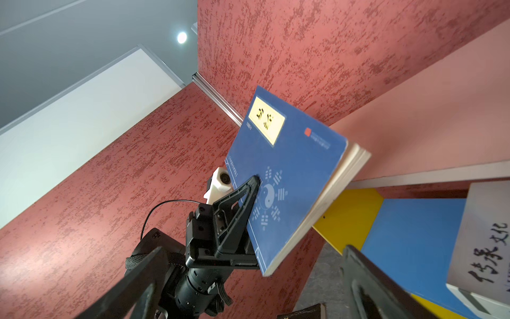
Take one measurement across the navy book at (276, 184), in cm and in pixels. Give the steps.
True span ≈ 12.7 cm
Edge pixels: (248, 231), (315, 119)
Span in the image = √((315 − 248)² + (231 − 119)²) = 131 px
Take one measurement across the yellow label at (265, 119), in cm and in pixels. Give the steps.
True span ≈ 3.1 cm
Edge pixels: (258, 129), (273, 109)
Span in the image = √((273 − 258)² + (129 − 109)²) = 25 px
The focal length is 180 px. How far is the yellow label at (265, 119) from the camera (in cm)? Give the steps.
Distance = focal length × true span ÷ span in the image = 180 × 3.1 ÷ 25 = 22.3 cm
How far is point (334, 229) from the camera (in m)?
0.457
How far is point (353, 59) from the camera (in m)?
0.393
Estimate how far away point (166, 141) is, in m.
0.756
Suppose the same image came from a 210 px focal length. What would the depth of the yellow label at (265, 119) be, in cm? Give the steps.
Distance = focal length × true span ÷ span in the image = 210 × 3.1 ÷ 25 = 26.0 cm
